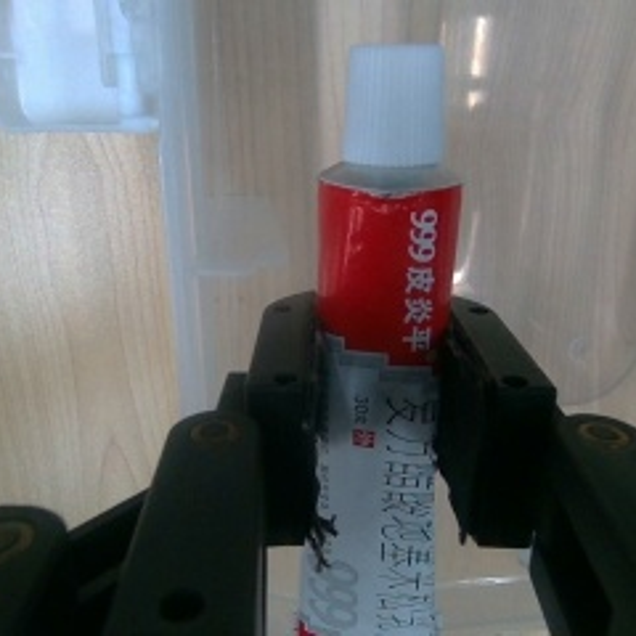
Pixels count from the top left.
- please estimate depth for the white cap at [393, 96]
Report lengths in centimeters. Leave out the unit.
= 8.3
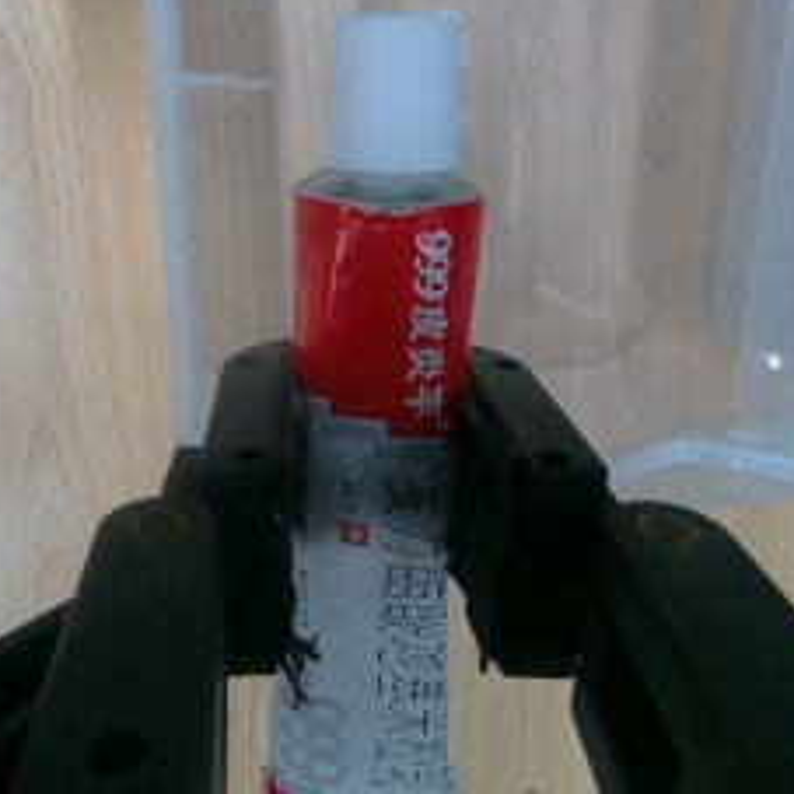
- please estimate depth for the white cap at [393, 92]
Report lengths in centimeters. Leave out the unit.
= 8.4
